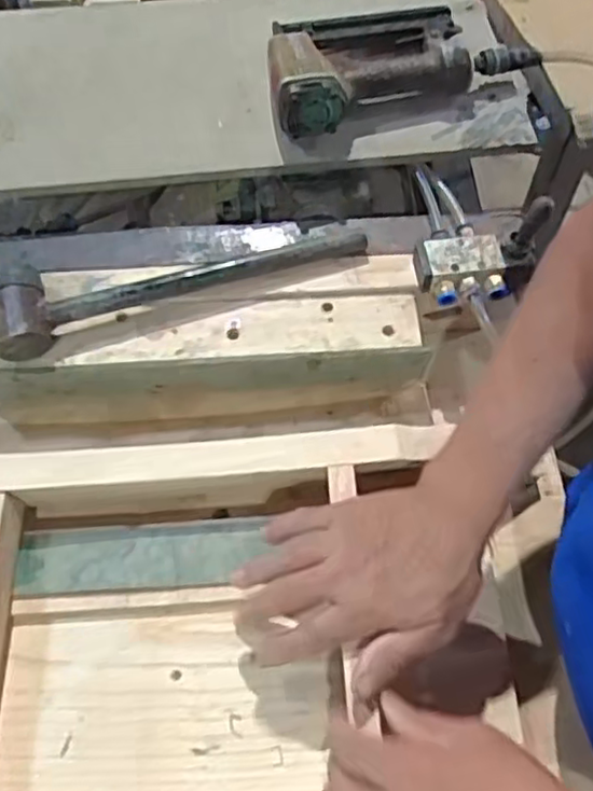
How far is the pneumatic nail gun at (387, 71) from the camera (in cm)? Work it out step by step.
Opposite edges: (269, 85), (538, 54)
Real span ≈ 27.1 cm
Apparent span = √((538 − 269)² + (85 − 54)²) = 271 px
Focal length ≈ 720 px
Depth = focal length × real span / apparent span = 720 × 27.1 / 271 = 72.0 cm
